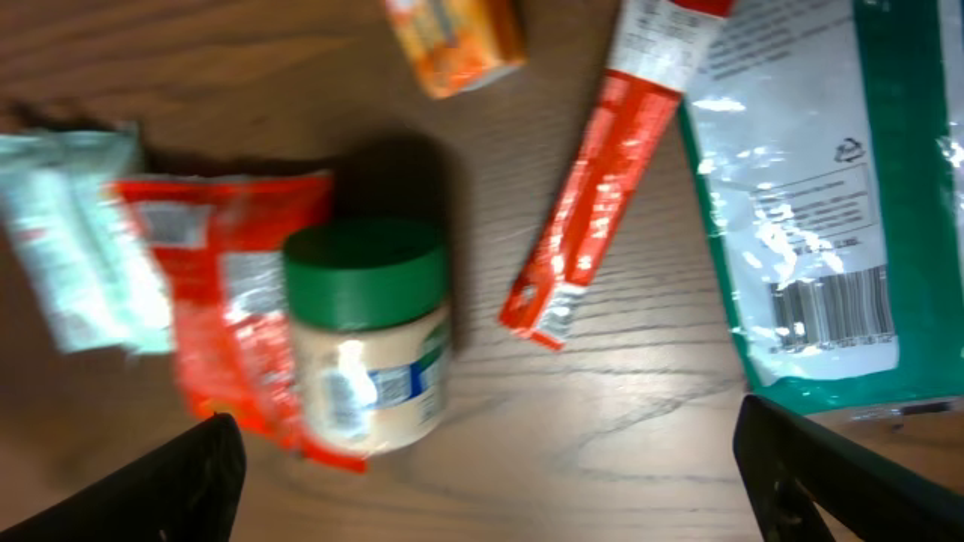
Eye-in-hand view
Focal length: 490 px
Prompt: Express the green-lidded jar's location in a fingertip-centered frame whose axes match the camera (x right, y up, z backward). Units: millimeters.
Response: (-39, 36, -79)

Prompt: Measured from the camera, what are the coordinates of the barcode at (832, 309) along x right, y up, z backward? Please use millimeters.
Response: (133, -15, -181)

